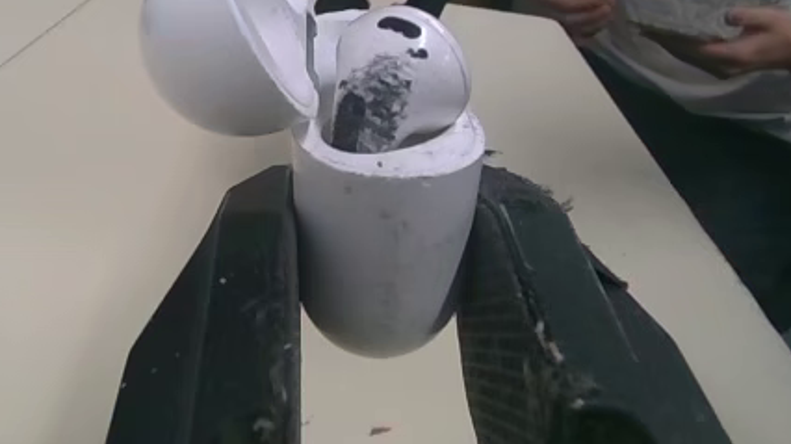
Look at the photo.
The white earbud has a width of 1.4 cm.
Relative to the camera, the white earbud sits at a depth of 7.3 cm.
